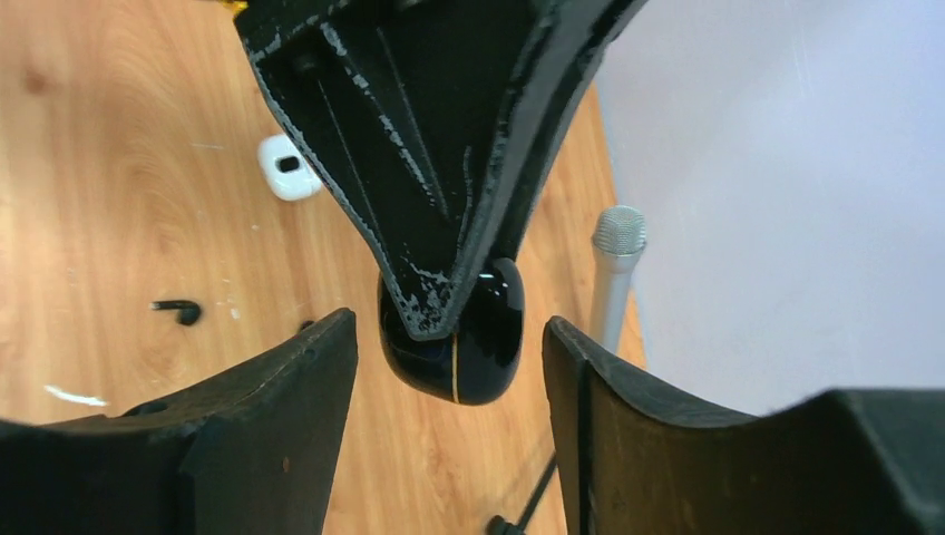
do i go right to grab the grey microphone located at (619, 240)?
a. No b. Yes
b

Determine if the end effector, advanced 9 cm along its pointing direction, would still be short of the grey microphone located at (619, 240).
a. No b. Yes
b

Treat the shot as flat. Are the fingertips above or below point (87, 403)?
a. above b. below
a

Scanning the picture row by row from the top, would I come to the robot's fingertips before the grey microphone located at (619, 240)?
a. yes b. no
b

